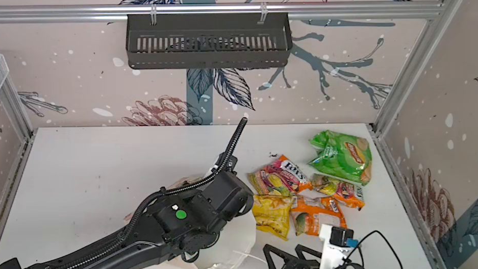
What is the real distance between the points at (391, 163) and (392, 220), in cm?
26.2
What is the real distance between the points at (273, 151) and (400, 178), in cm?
40.5
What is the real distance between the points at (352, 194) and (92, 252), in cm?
75.8
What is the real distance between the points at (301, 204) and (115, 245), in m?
0.660
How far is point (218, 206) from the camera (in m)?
0.558
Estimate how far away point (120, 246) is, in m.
0.479
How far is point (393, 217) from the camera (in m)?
1.023
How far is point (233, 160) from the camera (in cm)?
67.0
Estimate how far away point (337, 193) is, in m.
0.975
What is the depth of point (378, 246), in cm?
96.5
